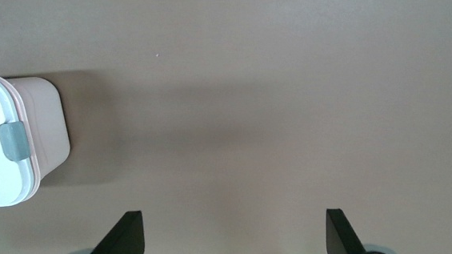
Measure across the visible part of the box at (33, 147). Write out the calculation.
Physical span ≈ 21.8 cm
Endpoints: (33, 194), (34, 78)
Span in pixels = √((34 - 33)² + (194 - 78)²) = 116 px
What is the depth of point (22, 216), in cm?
73.6
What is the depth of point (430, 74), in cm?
60.5
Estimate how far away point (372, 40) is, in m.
0.60
